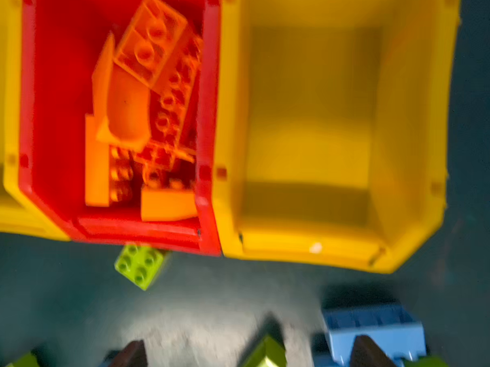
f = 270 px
Prompt: Moving the red bin at (46,100) the greatest distance sideways to touch a side border, which border, left or right, would it touch?
Response: Right.

Prompt: If this photo were printed on thin paper and viewed from the back against a light, which side would the yellow bin at (408,142) be on, right or left?
Response: Left.

